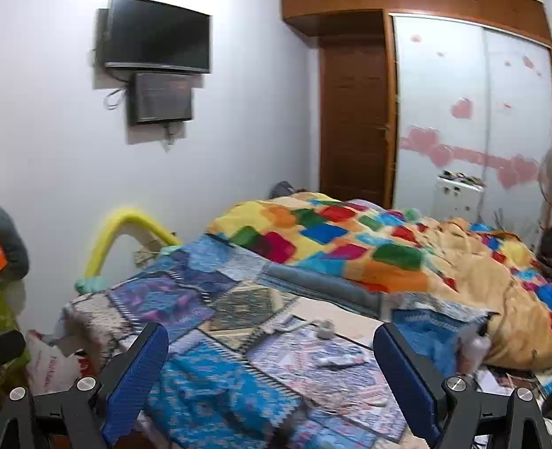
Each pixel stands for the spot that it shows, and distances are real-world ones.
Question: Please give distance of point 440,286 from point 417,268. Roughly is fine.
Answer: 0.1 m

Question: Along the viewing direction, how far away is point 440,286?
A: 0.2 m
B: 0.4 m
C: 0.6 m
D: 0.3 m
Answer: C

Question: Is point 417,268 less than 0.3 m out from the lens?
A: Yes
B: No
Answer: B

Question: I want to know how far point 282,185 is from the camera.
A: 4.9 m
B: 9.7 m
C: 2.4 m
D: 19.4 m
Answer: C

